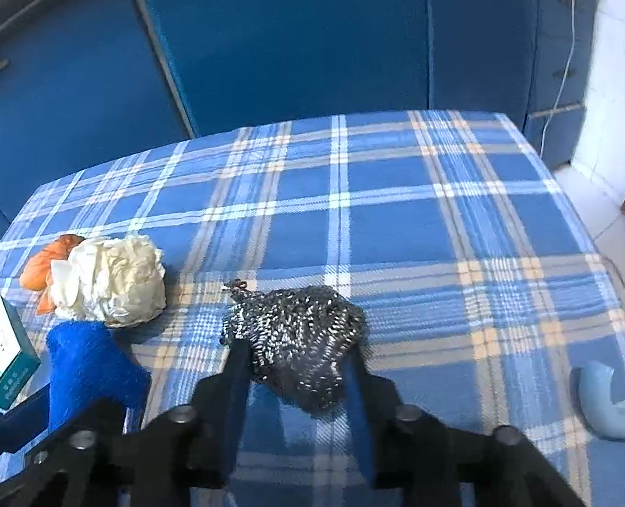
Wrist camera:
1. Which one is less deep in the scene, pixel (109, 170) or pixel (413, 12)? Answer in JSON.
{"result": "pixel (109, 170)"}
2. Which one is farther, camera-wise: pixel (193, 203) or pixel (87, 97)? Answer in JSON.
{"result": "pixel (87, 97)"}
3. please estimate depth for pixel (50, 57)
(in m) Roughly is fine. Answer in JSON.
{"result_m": 0.31}
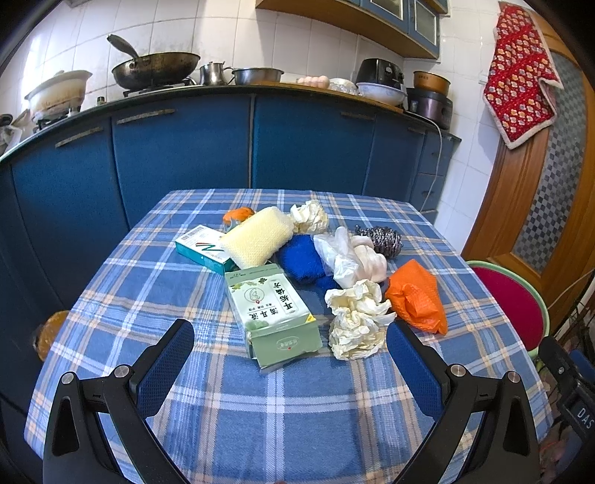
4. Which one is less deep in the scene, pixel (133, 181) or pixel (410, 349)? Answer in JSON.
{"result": "pixel (410, 349)"}
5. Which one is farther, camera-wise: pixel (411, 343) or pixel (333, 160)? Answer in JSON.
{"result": "pixel (333, 160)"}
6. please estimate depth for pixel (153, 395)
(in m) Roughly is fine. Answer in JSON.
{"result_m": 0.06}
